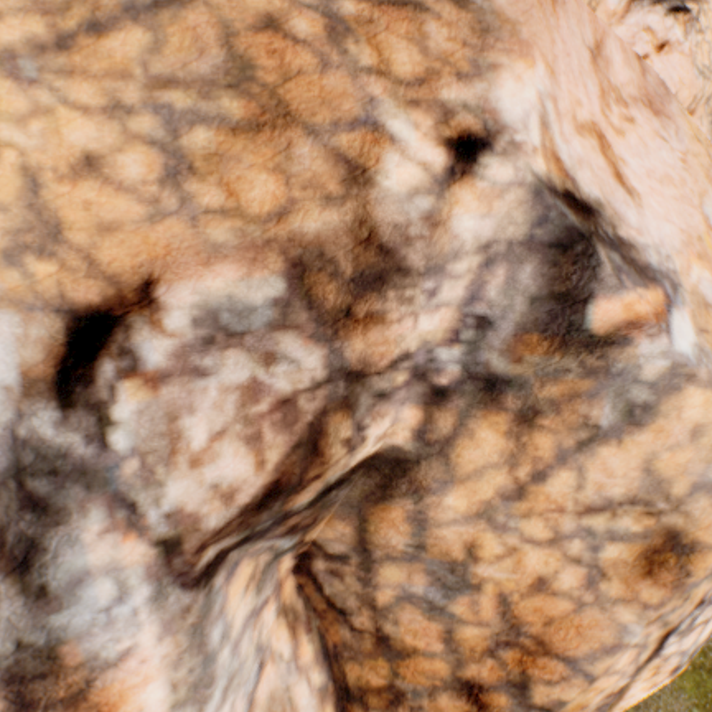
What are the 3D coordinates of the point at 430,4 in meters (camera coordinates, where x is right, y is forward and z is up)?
(0.41, 2.80, 1.90)

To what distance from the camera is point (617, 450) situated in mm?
3257

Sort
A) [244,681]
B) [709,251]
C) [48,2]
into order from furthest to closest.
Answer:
[709,251]
[244,681]
[48,2]

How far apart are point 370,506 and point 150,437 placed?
66.2 inches

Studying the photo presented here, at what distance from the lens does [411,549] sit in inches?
145

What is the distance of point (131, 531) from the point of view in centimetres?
252

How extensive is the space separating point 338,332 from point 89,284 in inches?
44.5

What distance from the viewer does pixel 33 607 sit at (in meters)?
2.35

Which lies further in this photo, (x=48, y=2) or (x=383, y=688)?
(x=383, y=688)

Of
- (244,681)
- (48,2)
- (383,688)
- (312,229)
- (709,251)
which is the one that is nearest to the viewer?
(312,229)

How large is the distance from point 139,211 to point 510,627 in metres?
3.57

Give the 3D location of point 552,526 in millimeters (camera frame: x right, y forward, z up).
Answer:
(1337, 3465, -1149)

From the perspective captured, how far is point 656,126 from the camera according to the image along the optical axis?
3.93 metres

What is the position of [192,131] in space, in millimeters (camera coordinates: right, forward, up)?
(-746, 2500, 1041)

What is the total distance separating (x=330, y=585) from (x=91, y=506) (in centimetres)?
216

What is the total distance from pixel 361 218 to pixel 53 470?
170 centimetres

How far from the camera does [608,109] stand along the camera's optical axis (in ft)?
11.4

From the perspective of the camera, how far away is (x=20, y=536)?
2.27 metres

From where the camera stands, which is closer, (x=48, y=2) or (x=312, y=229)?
(x=312, y=229)

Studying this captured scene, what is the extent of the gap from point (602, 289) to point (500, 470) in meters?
1.32

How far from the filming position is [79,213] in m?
2.44

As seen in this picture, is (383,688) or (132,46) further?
(383,688)

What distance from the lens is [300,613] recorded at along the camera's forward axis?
4046 mm
